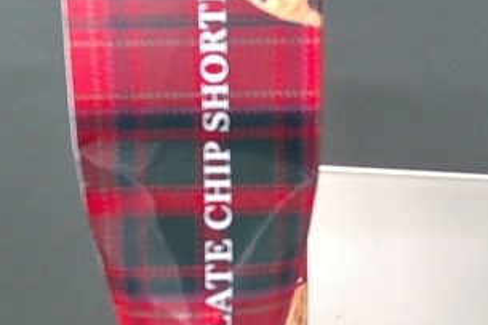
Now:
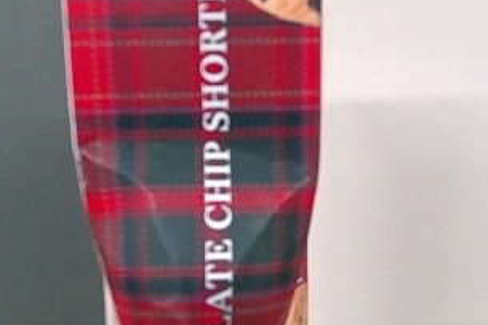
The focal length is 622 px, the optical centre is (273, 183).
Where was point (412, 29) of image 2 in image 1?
[458, 225]
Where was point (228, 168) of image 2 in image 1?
moved
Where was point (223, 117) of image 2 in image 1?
moved
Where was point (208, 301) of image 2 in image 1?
moved
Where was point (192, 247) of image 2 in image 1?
moved
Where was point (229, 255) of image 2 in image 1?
moved
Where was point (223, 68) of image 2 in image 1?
moved
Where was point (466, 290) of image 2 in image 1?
out of view
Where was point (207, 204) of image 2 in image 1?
moved
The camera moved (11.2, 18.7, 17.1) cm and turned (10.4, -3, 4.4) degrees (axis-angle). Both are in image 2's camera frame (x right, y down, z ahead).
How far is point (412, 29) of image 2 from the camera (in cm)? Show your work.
Match in image 1: (458, 225)
Lens distortion: small
Corrected for the turn = (458, 225) rotated by (-10.4, 3, -4.4) degrees = (507, 326)
Parallax in y = 326 - 29 = 297 px
Pixels from centre = 326 - 183 = 143 px
Depth = (focal length · move down - pixels from centre · move ahead) / parallax = (622 · 18.7 - 143 · 17.1) / 297 = (11631.4 - 2445.3) / 297 = 9186.1 / 297 = 30.9 cm
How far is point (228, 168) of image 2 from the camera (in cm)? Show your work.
Match in image 1: it moved, so can't triangulate
Estimated depth ≈ 8.2 cm
